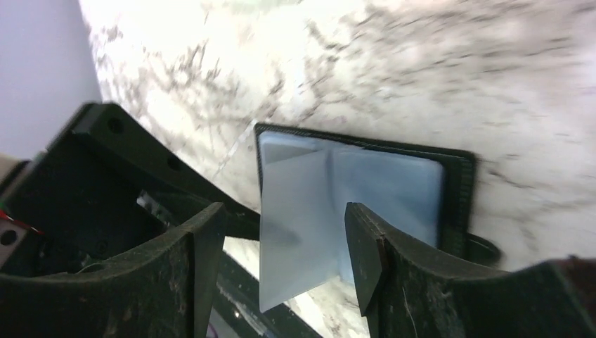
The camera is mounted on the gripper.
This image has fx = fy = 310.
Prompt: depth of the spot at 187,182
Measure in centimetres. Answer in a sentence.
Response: From the viewpoint of this photo, the spot at 187,182 is 15.7 centimetres away.

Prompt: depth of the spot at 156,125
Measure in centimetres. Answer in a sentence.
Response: From the viewpoint of this photo, the spot at 156,125 is 40.5 centimetres away.

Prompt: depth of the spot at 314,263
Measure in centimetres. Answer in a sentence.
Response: From the viewpoint of this photo, the spot at 314,263 is 20.1 centimetres away.

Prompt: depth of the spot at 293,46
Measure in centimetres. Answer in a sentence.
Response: From the viewpoint of this photo, the spot at 293,46 is 19.4 centimetres away.

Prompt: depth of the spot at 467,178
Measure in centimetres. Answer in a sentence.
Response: From the viewpoint of this photo, the spot at 467,178 is 13.9 centimetres away.

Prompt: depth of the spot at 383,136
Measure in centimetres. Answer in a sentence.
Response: From the viewpoint of this photo, the spot at 383,136 is 16.6 centimetres away.

